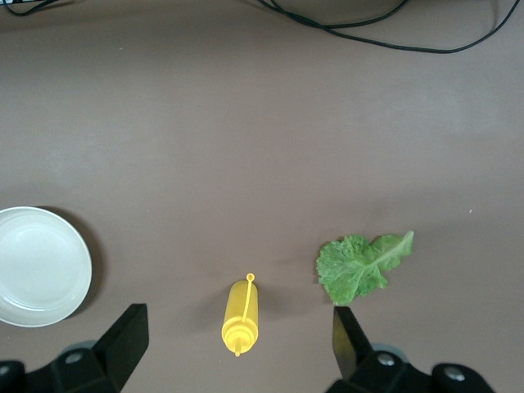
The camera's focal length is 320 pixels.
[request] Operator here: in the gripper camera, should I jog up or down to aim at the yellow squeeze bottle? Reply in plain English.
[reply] Down, in the camera frame.
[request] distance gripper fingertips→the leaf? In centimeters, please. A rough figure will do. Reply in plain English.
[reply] approx 40 cm
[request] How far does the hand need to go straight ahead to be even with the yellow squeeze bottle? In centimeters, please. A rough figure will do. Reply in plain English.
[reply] 24 cm from the fingertips.
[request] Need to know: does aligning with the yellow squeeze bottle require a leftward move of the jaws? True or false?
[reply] True.
